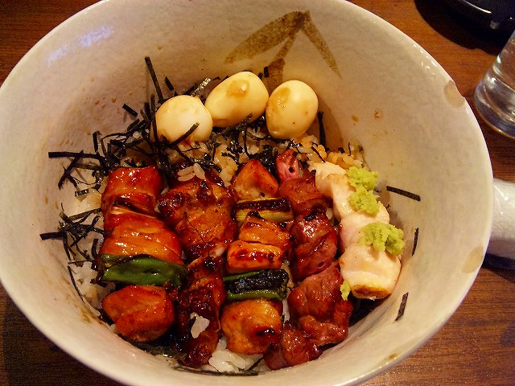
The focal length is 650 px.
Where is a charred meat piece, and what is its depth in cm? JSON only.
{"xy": [203, 305], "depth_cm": 29.2}
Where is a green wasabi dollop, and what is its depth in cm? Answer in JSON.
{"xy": [383, 237], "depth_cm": 30.5}
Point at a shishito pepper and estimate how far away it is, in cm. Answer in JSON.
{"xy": [142, 270], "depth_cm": 29.5}
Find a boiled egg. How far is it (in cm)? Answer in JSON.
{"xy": [237, 99], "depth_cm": 35.1}
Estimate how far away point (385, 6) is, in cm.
47.7
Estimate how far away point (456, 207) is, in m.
0.295
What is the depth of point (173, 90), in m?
0.368
